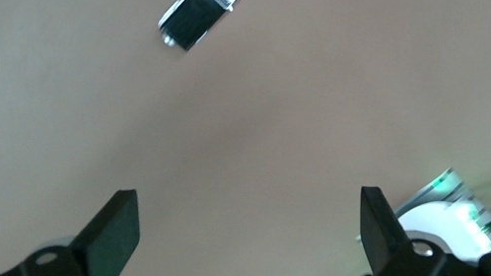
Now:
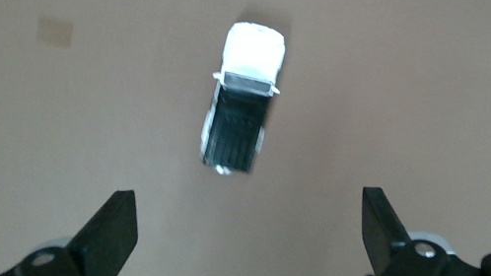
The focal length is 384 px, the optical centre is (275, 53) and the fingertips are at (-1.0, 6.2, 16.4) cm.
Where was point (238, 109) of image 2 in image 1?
[201, 7]
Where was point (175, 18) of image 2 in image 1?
out of view
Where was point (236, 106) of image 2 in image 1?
[201, 4]
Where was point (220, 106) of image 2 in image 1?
out of view
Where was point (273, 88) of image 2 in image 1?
[230, 6]
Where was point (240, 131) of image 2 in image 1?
[195, 22]
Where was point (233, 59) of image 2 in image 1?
out of view
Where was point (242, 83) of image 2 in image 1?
out of view
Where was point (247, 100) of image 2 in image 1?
[211, 4]
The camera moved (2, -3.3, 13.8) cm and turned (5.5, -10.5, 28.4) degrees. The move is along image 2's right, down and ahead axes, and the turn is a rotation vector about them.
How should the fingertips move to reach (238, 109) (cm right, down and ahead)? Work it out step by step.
Match in image 1: (201, 7)
Lens distortion: small
Corrected for the turn = (201, 7) rotated by (-5.5, 10.5, -28.4) degrees = (266, 66)
Disparity in y = 66 - 109 = -43 px
Pixels from centre = 66 - 53 = 13 px
Depth = (focal length * move down - pixels from centre * move ahead) / disparity = (384 * (-3.3) - 13 * 13.8) / (-43) = (-1267.2 - 179.4) / (-43) = -1446.6 / (-43) = 33.6 cm
Right of the camera = (x - centre x) * depth / focal length = (238 - 275) * 33.6 / 384 = -3.2 cm
Down from the camera = (y - centre y) * depth / focal length = (109 - 53) * 33.6 / 384 = 4.9 cm
Offset = (right, down, depth) - fingertips = (-3.2, 4.9, 33.6) - (-1.0, 6.2, 16.4) = (-2.2, -1.3, 17.2) cm
If I closed now, would that point be between the fingertips? no
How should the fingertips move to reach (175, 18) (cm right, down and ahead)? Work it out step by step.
Match in image 1: out of view, so can't triangulate
Estimated depth ~ 34.6 cm
Right of the camera = (x - centre x) * depth / focal length = (175 - 275) * 34.6 / 384 = -9.0 cm
Down from the camera = (y - centre y) * depth / focal length = (18 - 53) * 34.6 / 384 = -3.2 cm
Offset = (right, down, depth) - fingertips = (-9.0, -3.2, 34.6) - (-1.0, 6.2, 16.4) = (-8.0, -9.4, 18.2) cm
If I closed now, would that point be between the fingertips? no
